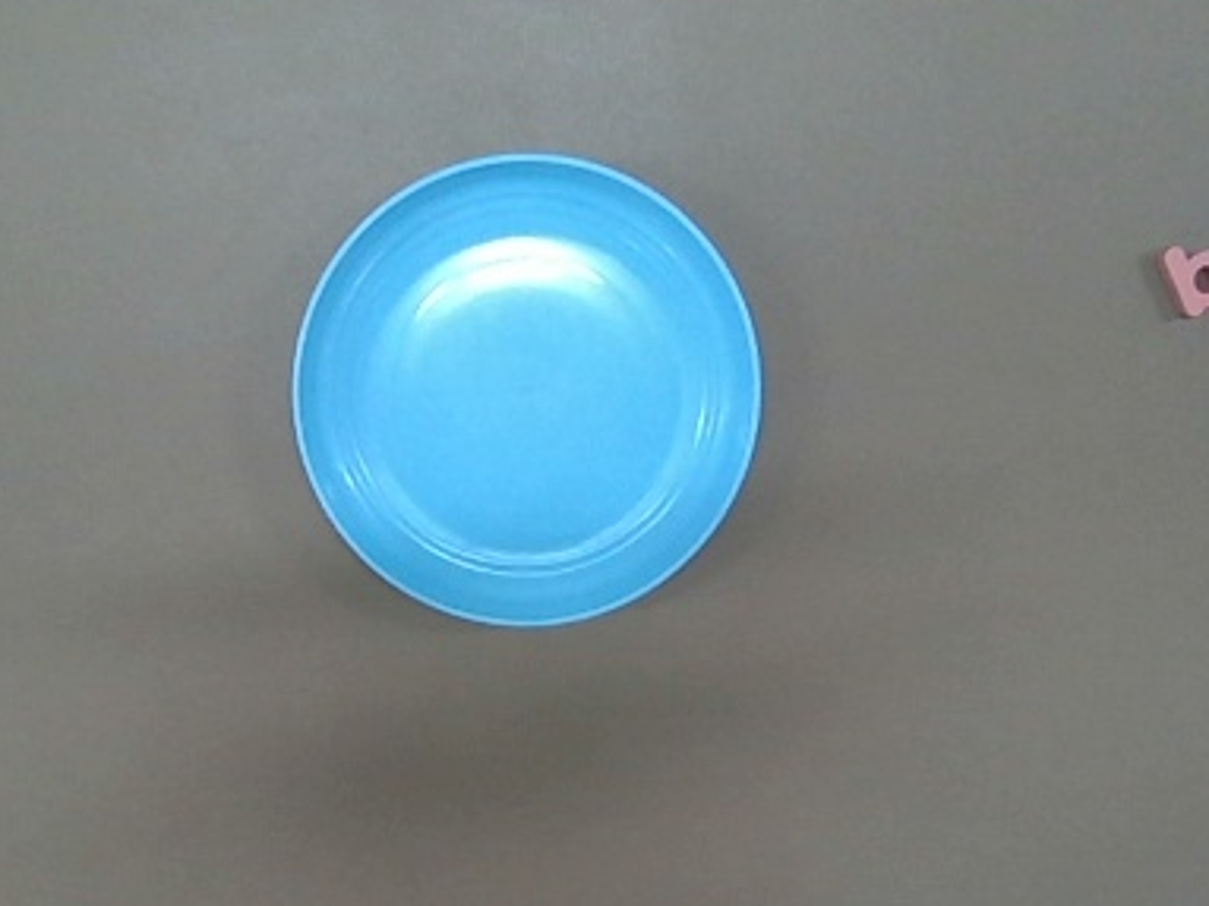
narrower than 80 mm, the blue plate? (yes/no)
no
